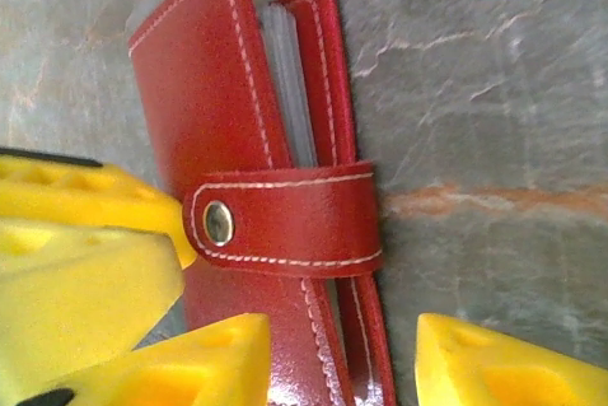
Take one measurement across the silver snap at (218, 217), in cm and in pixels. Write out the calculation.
Physical span ≈ 1.0 cm
Edges: (218, 201), (218, 245)
Apparent span = 245 - 201 = 44 px
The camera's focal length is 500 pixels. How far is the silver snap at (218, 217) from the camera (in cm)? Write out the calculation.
Distance = focal length * physical span / apparent span = 500 * 1.0 / 44 = 11.4 cm
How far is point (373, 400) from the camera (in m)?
0.110
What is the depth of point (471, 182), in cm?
9.0
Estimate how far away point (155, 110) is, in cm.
13.9
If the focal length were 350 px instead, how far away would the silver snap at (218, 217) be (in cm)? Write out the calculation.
Distance = focal length * physical span / apparent span = 350 * 1.0 / 44 = 8.0 cm
